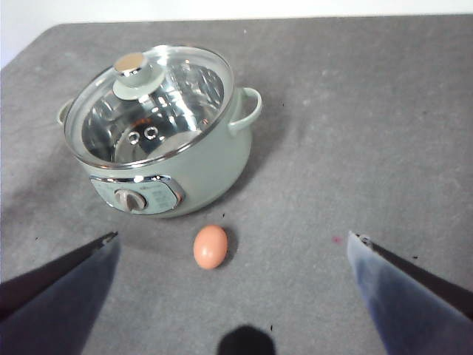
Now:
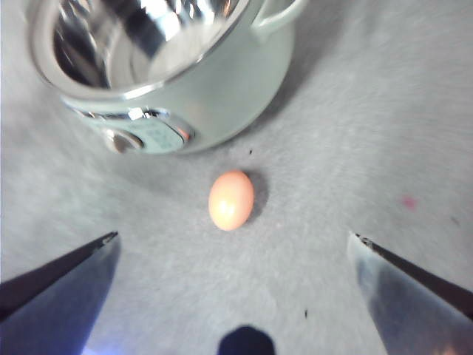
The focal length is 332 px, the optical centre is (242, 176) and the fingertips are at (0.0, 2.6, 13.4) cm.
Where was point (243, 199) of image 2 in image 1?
[220, 244]
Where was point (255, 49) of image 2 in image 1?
[229, 139]
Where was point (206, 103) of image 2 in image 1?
[196, 173]
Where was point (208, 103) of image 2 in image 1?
[198, 174]
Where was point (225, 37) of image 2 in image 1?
[211, 130]
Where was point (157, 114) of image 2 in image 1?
[162, 178]
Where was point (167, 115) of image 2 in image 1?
[168, 179]
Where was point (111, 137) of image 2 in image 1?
[124, 196]
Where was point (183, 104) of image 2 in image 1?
[180, 172]
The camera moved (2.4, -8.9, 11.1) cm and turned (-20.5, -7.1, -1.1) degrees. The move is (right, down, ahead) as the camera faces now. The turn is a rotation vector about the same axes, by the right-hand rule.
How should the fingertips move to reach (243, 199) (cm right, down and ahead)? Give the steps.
Match in image 1: (220, 244)
Lens distortion: small
Corrected for the turn = (220, 244) rotated by (20.5, 7.1, 1.1) degrees = (262, 124)
Shift in y = 124 - 199 = -75 px
Pixels from centre = 124 - 176 = -52 px
Depth = (focal length · move down - pixels from centre · move ahead) / shift = (332 · (-8.9) - (-52) · 11.1) / (-75) = (-2954.8 - (-577.2)) / (-75) = -2377.6 / (-75) = 31.7 cm
Right of the camera = (x - centre x) · depth / focal length = (243 - 242) · 31.7 / 332 = 0.1 cm
Down from the camera = (y - centre y) · depth / focal length = (199 - 176) · 31.7 / 332 = 2.2 cm
Offset = (right, down, depth) - fingertips = (0.1, 2.2, 31.7) - (0.0, 2.6, 13.4) = (0.1, -0.4, 18.3) cm
Would closing now pinch that exact spot? no
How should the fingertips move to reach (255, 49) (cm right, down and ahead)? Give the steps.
Match in image 1: (229, 139)
Lens distortion: small
Corrected for the turn = (229, 139) rotated by (20.5, 7.1, 1.1) degrees = (274, 8)
Shift in y = 8 - 49 = -41 px
Pixels from centre = 8 - 176 = -168 px
Depth = (focal length · move down - pixels from centre · move ahead) / shift = (332 · (-8.9) - (-168) · 11.1) / (-41) = (-2954.8 - (-1864.8)) / (-41) = -1090 / (-41) = 26.6 cm
Right of the camera = (x - centre x) · depth / focal length = (255 - 242) · 26.6 / 332 = 1.0 cm
Down from the camera = (y - centre y) · depth / focal length = (49 - 176) · 26.6 / 332 = -10.2 cm
Offset = (right, down, depth) - fingertips = (1.0, -10.2, 26.6) - (0.0, 2.6, 13.4) = (1.0, -12.8, 13.2) cm
Would closing now pinch that exact spot? no
